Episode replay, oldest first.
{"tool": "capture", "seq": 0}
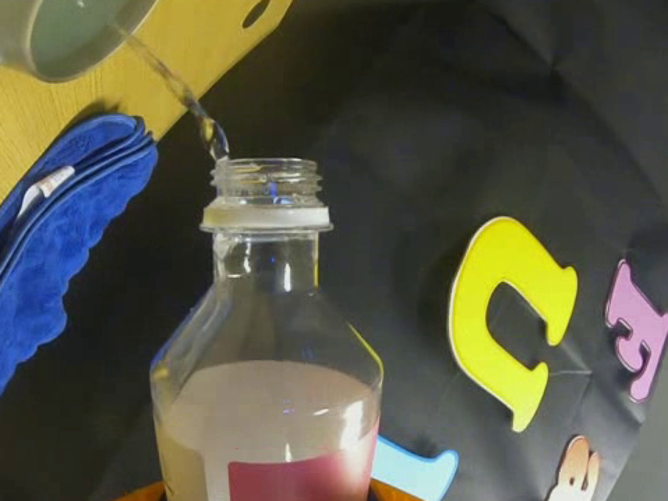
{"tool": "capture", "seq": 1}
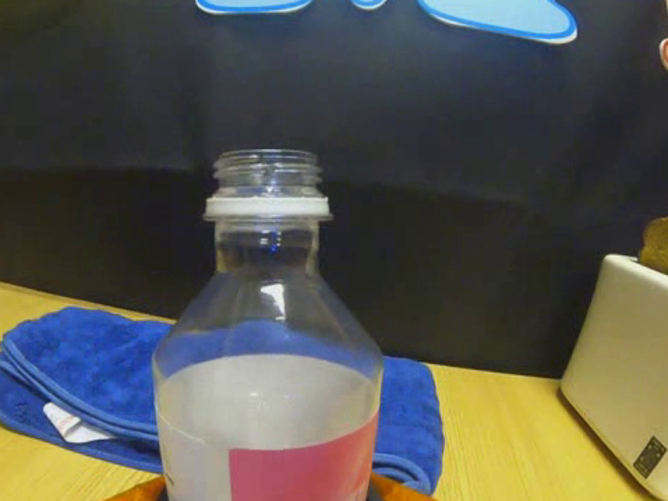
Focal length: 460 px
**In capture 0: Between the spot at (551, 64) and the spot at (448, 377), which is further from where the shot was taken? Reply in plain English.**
It's the spot at (551, 64).

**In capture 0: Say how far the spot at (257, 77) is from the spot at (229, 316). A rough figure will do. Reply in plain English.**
Best guess: 491 millimetres.

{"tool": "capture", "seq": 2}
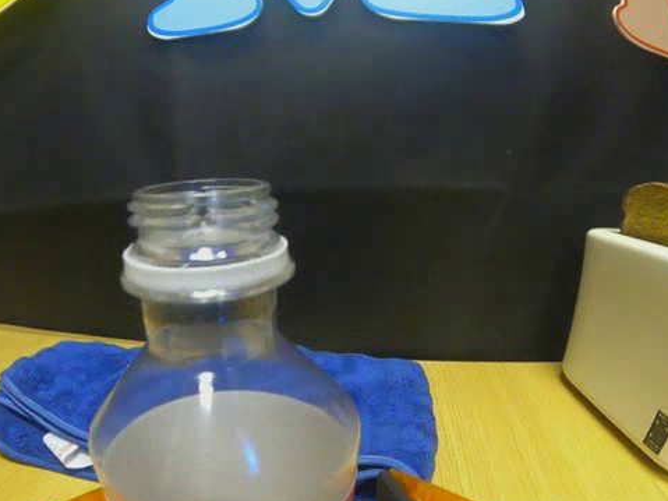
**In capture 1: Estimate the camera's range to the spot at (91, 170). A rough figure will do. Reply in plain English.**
Estimated at 353 millimetres.

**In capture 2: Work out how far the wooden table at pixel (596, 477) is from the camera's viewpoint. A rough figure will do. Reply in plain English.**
191 millimetres, roughly.

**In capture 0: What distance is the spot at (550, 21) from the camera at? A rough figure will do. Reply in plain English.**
Maybe 697 millimetres.

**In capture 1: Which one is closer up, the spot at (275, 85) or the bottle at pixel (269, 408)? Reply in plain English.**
Going with the bottle at pixel (269, 408).

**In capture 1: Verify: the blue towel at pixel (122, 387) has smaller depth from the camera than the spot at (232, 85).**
yes

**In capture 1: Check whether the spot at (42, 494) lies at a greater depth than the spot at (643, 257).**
no

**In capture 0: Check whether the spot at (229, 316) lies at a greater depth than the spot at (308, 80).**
no

